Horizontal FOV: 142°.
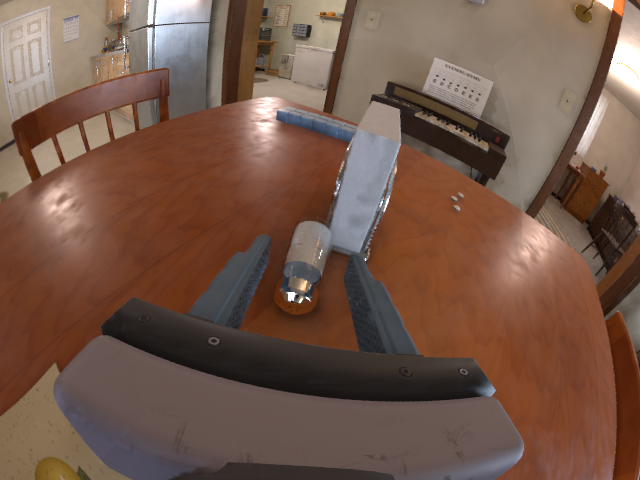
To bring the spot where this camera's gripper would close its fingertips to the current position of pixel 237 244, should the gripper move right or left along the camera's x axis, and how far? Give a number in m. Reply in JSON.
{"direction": "left", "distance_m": 0.073}

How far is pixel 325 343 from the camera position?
191 millimetres

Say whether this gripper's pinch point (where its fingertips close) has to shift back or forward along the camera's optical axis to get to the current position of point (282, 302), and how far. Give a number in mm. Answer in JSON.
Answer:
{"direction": "back", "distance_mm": 20}

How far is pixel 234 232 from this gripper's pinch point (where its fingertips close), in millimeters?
99

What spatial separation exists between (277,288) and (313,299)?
28 millimetres

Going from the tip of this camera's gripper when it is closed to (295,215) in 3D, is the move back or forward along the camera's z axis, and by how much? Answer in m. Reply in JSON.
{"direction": "forward", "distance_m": 0.091}

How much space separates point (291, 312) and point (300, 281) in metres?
0.03

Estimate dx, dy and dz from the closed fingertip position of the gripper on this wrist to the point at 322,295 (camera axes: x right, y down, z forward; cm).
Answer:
(1.2, 3.4, 1.7)

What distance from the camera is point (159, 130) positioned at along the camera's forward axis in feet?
1.40

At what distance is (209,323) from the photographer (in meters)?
0.07

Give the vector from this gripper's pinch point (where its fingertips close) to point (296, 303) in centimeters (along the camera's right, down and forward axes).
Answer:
(-0.8, 3.1, -2.3)

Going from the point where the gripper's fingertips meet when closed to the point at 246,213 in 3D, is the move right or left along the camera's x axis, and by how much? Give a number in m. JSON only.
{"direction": "left", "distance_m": 0.075}

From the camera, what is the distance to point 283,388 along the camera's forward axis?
57mm

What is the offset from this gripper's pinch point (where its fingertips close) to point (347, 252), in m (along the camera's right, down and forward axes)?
(0.038, -0.002, 0.056)

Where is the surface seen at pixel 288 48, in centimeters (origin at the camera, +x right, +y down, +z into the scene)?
(-74.4, -452.3, 488.5)

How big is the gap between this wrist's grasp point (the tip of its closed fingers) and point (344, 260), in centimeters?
6.3

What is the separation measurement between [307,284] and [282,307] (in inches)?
1.05

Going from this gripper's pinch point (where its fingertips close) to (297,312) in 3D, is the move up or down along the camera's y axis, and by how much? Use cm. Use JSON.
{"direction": "down", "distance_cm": 4.0}

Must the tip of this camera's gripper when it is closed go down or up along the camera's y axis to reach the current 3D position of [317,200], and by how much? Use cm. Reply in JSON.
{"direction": "up", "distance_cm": 6.6}

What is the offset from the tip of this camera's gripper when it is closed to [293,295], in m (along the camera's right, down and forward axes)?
(-0.010, 0.025, -0.024)
